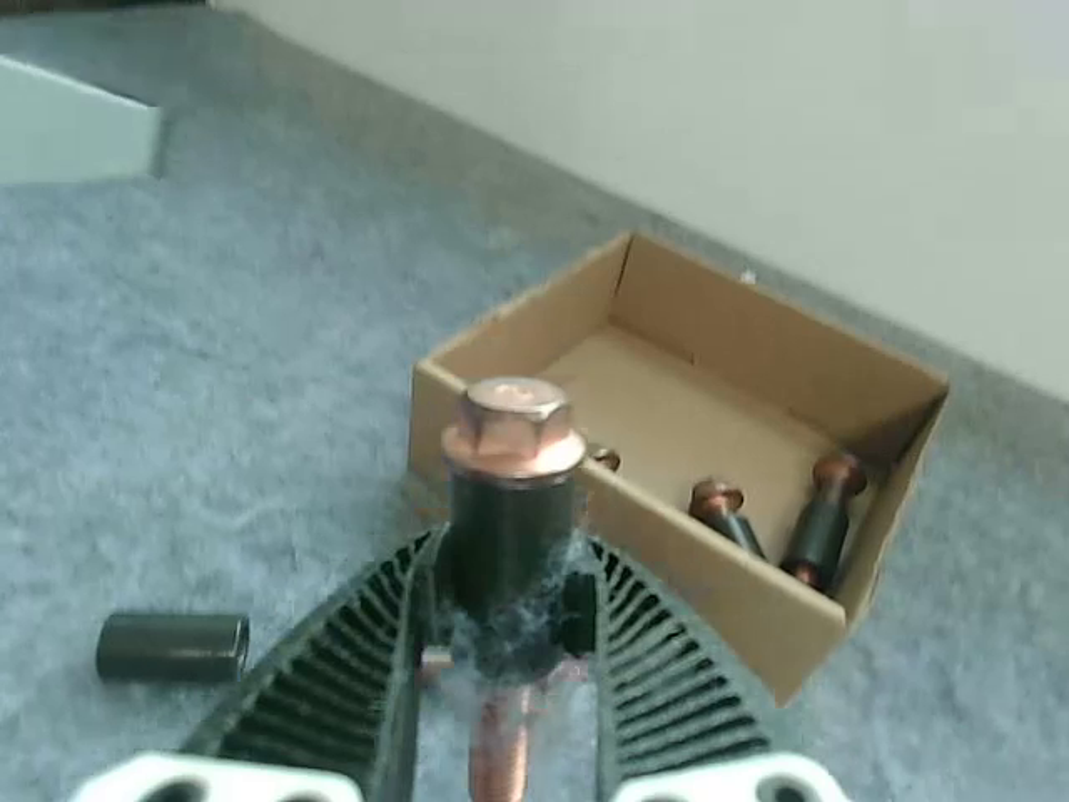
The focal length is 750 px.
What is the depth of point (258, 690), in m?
0.09
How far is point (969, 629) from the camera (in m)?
0.27
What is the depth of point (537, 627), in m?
0.11
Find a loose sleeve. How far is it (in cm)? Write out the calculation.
Position in the image: (172, 645)
Edge pixels: (171, 681), (174, 611)
Size in pixels = √((174 − 171)² + (681 − 611)²) = 70 px
True size ≈ 1.8 cm
Depth = focal length × true size / size in pixels = 750 × 1.8 / 70 = 19.3 cm
